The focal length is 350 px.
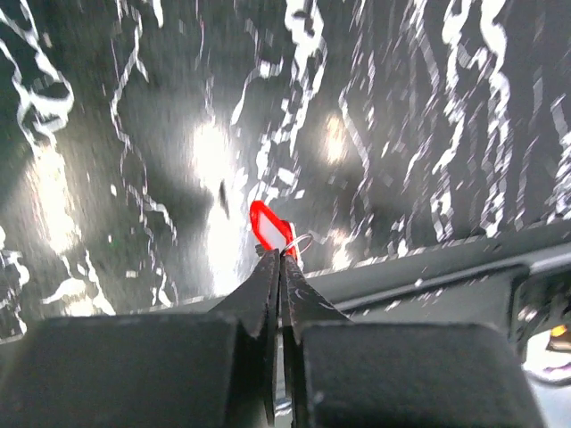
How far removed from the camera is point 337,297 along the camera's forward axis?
0.940ft

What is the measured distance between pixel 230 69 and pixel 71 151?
104mm

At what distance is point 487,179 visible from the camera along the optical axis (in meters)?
0.32

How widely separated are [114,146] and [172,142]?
3.3 cm

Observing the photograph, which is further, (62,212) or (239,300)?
(62,212)

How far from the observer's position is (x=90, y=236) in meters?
0.21

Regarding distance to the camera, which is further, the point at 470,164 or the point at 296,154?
the point at 470,164

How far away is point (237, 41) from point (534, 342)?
0.43 metres

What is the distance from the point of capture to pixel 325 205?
0.851ft

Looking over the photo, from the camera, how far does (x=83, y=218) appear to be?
0.20 m

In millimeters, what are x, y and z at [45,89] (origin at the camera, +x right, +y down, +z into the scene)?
(-129, -68, 184)

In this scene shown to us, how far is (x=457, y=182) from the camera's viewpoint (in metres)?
0.30

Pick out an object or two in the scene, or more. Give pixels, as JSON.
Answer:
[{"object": "red oval tag", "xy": [269, 228]}]

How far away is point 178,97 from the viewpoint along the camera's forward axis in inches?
8.19

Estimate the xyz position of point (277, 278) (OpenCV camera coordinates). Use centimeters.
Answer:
(-0.3, 2.1, 11.7)

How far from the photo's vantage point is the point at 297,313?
8.0 cm

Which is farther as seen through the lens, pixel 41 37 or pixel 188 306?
pixel 188 306

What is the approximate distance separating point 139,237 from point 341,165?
0.483 ft
